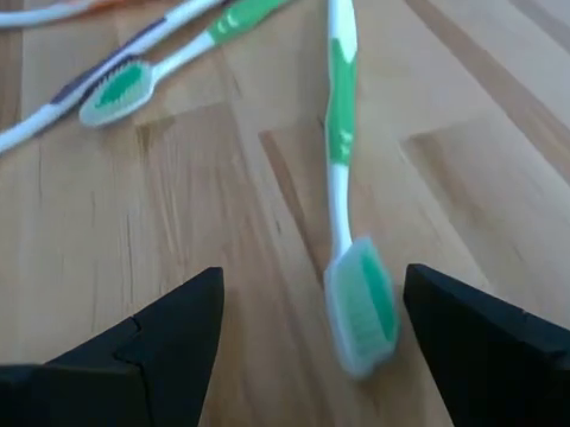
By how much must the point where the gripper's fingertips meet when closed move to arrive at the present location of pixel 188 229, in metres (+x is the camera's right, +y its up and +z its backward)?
(-0.039, 0.014, -0.003)

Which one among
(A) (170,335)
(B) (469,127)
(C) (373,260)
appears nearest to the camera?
(A) (170,335)

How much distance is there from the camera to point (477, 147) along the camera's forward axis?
12.2 cm

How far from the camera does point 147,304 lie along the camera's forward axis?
0.101m

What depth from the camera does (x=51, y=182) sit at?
0.123 meters

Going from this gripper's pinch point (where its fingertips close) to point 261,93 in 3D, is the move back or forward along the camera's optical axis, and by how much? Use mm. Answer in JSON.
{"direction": "forward", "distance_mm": 29}

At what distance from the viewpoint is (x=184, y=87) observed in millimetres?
142

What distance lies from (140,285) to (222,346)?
1.14 inches

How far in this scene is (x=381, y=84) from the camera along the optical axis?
13.8 centimetres

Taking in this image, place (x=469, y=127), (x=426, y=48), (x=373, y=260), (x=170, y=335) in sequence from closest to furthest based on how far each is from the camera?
(x=170, y=335), (x=373, y=260), (x=469, y=127), (x=426, y=48)

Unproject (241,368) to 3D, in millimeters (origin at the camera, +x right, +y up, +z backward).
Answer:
(-10, -37, -92)

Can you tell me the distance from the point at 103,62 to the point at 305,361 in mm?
129

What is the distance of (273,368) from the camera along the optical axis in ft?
0.299

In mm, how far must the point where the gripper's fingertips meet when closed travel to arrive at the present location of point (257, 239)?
22

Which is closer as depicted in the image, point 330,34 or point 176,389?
point 176,389

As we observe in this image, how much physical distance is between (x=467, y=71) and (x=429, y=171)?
4.9 cm

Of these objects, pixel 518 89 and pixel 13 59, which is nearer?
pixel 518 89

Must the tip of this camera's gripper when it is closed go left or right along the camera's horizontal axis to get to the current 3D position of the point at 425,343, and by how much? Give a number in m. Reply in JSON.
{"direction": "right", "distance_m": 0.022}

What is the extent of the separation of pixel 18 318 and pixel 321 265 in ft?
0.269

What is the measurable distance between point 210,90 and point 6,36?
10.1cm

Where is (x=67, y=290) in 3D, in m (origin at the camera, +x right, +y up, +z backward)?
(-0.060, -0.021, -0.104)

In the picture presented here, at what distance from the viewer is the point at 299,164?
0.122m

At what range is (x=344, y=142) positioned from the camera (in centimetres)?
11.7

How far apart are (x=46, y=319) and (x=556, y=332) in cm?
11.6

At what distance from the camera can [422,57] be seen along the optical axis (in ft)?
0.473

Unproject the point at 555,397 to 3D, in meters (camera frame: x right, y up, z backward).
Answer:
(0.040, -0.028, -0.057)

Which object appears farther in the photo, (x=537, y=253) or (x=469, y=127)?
(x=469, y=127)
